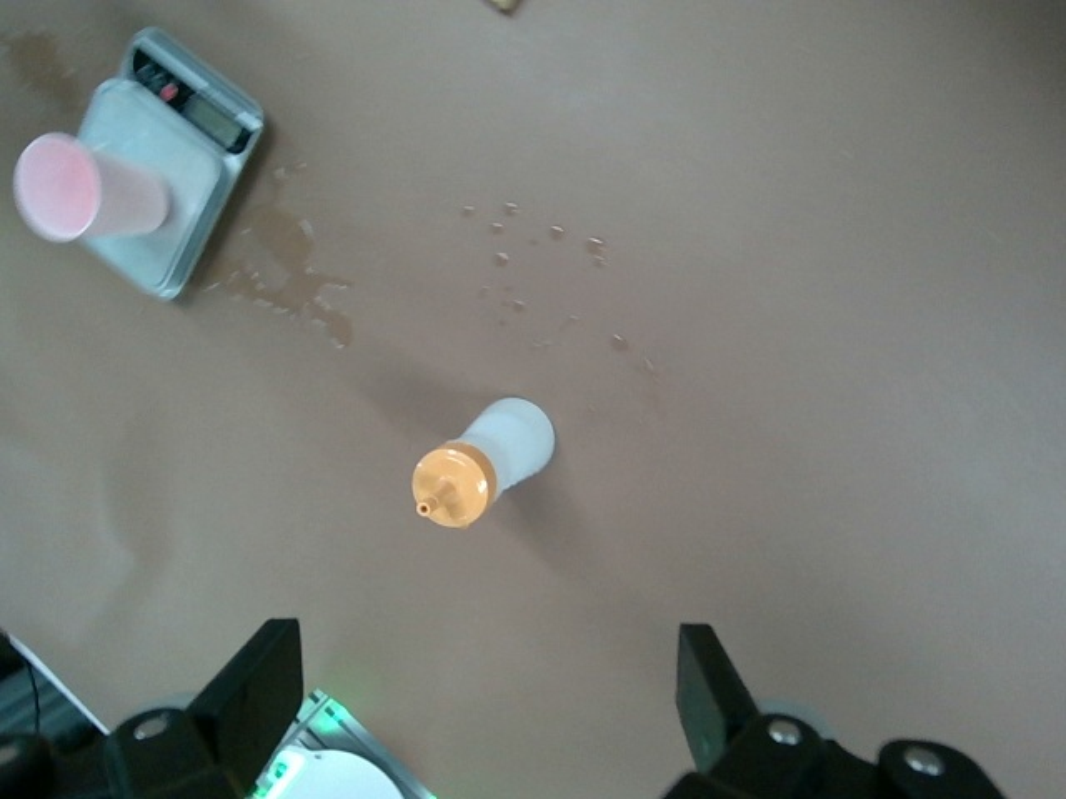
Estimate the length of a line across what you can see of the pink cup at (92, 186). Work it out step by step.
Real size ≈ 7.4 cm
Endpoints: (70, 240), (106, 154)
Size in the image = √((106 − 70)² + (240 − 154)²) = 93 px
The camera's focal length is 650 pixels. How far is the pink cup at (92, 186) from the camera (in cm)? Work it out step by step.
Depth = focal length × real size ÷ size in the image = 650 × 7.4 ÷ 93 = 51.7 cm
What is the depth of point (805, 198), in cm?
48.5
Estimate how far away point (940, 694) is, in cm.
52.1
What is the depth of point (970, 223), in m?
0.462
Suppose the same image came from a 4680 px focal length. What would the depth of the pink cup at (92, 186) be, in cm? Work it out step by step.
Depth = focal length × real size ÷ size in the image = 4680 × 7.4 ÷ 93 = 372.4 cm
